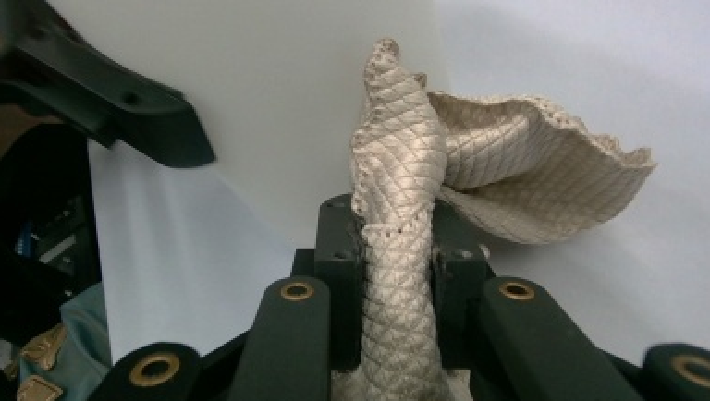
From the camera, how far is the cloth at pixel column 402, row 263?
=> 8.2 cm.
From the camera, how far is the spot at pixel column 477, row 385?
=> 7.3 cm.
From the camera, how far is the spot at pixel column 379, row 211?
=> 8.9 cm.
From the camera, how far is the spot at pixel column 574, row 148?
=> 9.5 cm.
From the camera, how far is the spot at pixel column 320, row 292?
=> 7.1 cm.
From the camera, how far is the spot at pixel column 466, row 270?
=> 7.6 cm.
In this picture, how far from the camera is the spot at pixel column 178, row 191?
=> 22.0 cm.
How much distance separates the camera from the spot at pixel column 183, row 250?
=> 19.3 cm.
